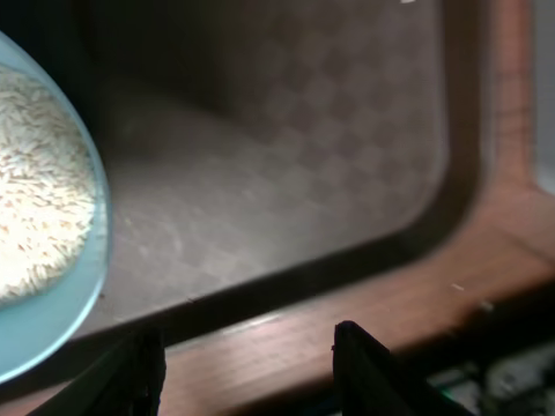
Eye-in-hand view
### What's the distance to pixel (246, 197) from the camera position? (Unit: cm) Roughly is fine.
~16 cm.

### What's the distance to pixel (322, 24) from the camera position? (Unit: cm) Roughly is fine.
~15 cm.

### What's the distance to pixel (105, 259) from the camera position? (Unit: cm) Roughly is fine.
~13 cm.

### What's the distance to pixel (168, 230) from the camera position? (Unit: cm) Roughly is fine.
~16 cm.

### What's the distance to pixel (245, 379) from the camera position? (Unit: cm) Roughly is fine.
~20 cm.

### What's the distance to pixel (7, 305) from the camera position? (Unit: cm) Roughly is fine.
~13 cm.

